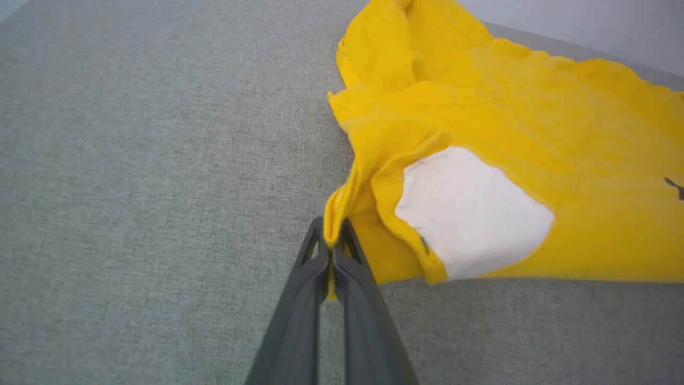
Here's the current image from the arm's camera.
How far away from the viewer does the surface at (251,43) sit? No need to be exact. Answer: approx. 0.21 m
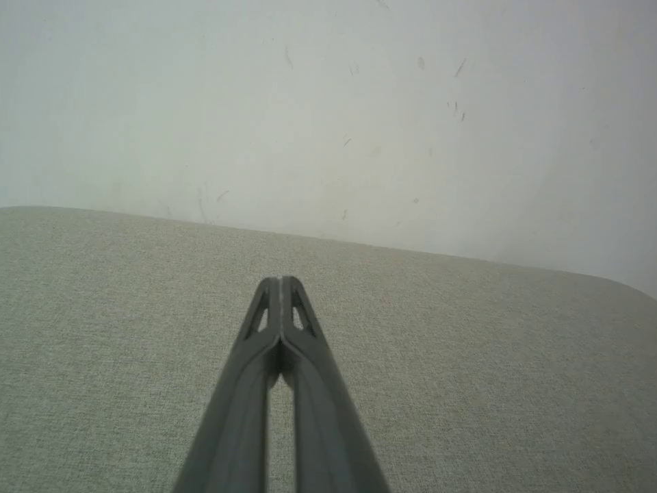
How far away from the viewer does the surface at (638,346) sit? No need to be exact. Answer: approx. 0.33 m
